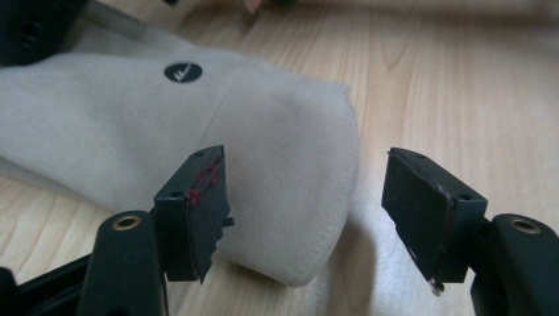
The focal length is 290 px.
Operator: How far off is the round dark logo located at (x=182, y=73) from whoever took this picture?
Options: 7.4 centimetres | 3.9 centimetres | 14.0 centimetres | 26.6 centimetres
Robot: 14.0 centimetres
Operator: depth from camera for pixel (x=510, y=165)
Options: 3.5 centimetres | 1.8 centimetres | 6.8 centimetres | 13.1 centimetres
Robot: 13.1 centimetres
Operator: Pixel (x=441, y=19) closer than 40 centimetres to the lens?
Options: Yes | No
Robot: Yes
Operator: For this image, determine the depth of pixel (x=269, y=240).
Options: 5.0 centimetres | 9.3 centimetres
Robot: 9.3 centimetres
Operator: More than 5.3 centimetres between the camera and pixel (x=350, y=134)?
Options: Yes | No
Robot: Yes
